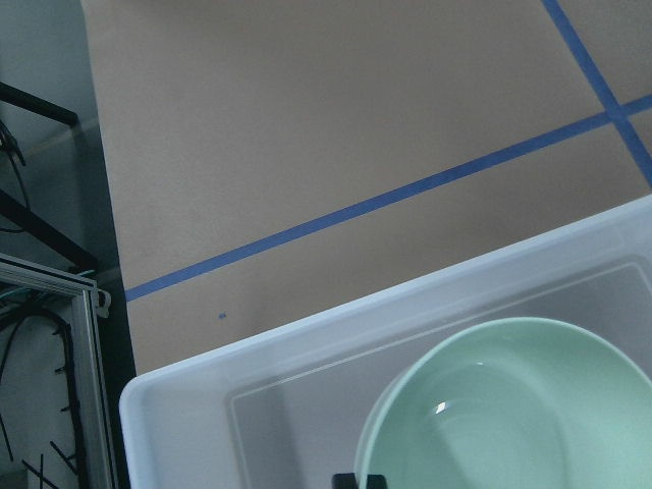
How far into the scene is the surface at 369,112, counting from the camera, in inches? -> 14.9 in
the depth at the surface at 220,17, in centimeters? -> 44.3 cm
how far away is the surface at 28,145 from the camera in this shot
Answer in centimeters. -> 154.1 cm
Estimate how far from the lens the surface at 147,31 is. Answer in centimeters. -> 46.1 cm
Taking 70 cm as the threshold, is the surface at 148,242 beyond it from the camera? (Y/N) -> N
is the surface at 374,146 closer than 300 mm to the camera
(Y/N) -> N
